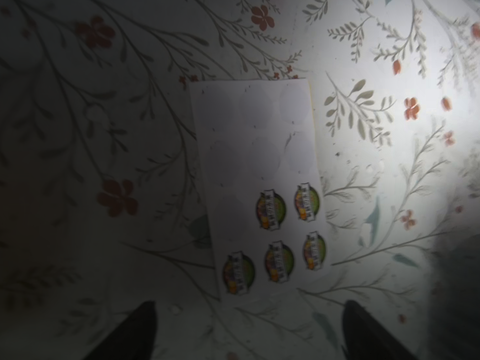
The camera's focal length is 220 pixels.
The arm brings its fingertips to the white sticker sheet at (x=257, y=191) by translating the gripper 0.2 centimetres right, 2.9 centimetres up and 5.2 centimetres forward.
